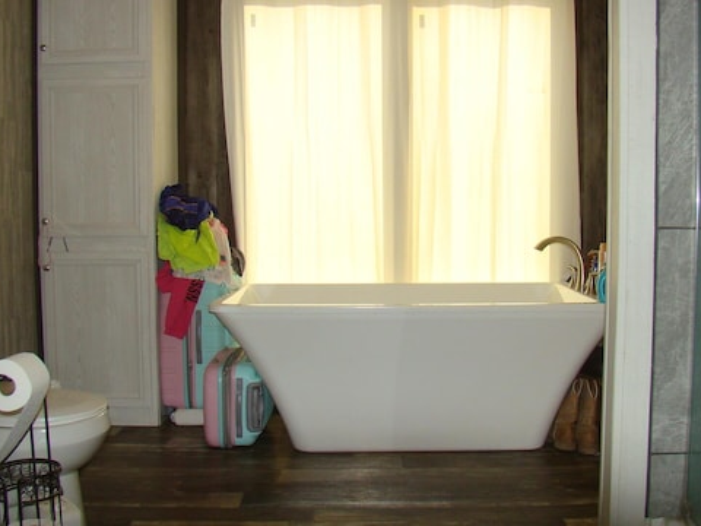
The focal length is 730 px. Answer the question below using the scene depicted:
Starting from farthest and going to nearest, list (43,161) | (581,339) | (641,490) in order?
(43,161)
(581,339)
(641,490)

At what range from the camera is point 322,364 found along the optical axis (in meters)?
2.99

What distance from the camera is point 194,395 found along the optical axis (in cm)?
360

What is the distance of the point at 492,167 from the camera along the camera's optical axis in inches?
155

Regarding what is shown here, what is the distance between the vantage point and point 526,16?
3882 millimetres

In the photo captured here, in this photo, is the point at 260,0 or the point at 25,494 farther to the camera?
the point at 260,0

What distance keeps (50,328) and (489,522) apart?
2312 millimetres

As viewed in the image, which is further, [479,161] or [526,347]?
[479,161]

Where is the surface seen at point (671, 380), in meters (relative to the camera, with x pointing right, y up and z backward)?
(0.84, -0.31, -1.88)

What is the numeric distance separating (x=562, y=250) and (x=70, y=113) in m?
2.61

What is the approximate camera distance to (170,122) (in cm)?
382

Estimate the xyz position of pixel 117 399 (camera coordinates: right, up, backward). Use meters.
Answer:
(-1.12, -0.66, -3.57)

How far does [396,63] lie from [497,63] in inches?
21.4

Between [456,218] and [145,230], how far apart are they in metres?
1.62

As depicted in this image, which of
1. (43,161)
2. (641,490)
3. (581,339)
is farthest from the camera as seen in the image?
(43,161)

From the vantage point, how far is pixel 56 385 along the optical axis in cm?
267

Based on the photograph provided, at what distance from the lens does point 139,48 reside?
3505mm

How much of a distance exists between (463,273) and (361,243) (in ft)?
1.92

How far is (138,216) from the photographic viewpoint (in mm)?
3531

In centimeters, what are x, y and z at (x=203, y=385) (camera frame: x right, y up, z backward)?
(-66, -55, -333)

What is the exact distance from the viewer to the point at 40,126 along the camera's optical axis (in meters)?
3.55

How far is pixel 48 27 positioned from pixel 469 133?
7.08 feet
